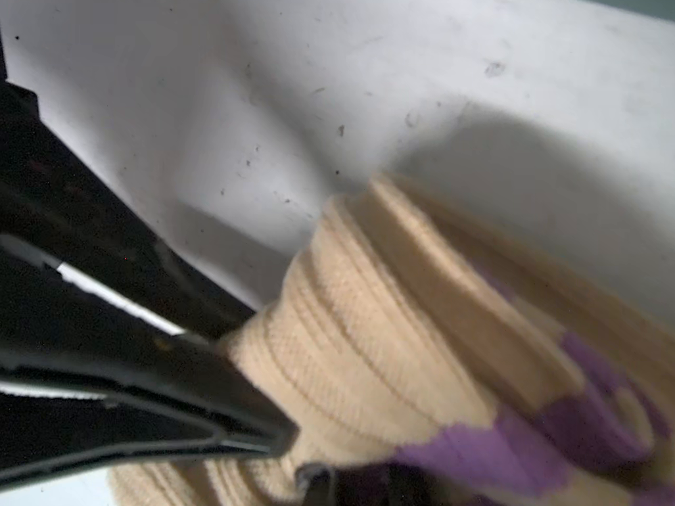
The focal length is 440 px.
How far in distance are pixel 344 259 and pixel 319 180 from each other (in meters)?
0.044

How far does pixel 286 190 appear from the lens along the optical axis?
12.2 cm

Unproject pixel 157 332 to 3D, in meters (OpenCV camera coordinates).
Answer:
(-0.029, 0.012, 0.074)

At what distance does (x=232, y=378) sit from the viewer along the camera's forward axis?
0.078 metres

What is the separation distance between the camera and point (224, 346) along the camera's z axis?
0.084 meters

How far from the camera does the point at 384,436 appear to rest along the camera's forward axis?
7.5 cm

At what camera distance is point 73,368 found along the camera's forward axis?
66 mm

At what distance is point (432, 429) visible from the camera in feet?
0.232

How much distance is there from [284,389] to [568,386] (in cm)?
4.6

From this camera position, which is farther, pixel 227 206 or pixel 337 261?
pixel 227 206

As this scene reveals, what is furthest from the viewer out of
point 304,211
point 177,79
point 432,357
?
point 177,79

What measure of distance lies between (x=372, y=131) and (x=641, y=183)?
0.059m

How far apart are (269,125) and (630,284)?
0.312ft

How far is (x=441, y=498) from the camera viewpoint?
0.080 meters

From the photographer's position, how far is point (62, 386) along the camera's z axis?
6.7 cm

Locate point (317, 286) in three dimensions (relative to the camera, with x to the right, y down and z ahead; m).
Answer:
(-0.003, 0.005, 0.079)

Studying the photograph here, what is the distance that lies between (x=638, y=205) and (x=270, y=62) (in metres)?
0.097

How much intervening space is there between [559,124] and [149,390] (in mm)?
90

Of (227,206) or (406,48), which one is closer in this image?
(406,48)

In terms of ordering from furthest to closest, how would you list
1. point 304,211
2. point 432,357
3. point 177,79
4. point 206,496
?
point 177,79 → point 304,211 → point 206,496 → point 432,357

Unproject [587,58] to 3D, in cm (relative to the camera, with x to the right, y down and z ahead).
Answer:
(5.1, -3.7, 8.5)

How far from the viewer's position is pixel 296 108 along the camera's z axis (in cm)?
11.9

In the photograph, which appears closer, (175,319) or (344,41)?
(175,319)
